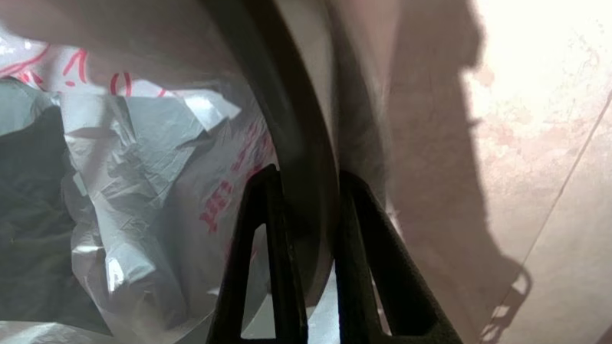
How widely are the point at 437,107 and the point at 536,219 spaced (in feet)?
0.67

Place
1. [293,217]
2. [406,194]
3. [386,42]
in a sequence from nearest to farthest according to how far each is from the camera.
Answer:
[293,217] < [386,42] < [406,194]

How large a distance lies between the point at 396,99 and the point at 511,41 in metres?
0.10

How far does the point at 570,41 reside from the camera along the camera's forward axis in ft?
1.35

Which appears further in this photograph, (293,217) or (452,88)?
(452,88)

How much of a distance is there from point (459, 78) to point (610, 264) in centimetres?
35.7

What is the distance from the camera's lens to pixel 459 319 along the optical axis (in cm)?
65.9

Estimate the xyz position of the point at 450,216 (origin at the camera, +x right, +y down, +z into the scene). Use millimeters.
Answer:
(152, 48, 535)

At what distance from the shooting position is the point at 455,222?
1.781 ft

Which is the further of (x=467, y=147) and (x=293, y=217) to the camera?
(x=467, y=147)

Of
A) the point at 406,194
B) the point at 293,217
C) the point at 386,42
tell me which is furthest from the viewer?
the point at 406,194

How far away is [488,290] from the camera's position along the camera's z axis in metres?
0.62

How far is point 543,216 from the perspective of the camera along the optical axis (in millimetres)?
548

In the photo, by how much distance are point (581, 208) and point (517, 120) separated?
0.16 meters

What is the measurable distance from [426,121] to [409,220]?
12.8cm

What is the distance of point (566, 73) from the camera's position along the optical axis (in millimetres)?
433

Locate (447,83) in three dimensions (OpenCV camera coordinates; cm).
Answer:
(11.6, -7.3, 42.6)

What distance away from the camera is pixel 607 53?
16.66 inches

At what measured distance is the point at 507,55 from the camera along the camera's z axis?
41.5cm

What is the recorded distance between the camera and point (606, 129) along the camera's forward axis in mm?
476

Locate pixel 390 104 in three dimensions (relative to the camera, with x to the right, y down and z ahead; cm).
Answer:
(7.1, -5.7, 43.4)

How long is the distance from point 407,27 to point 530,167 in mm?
209

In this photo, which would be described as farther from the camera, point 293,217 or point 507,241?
point 507,241
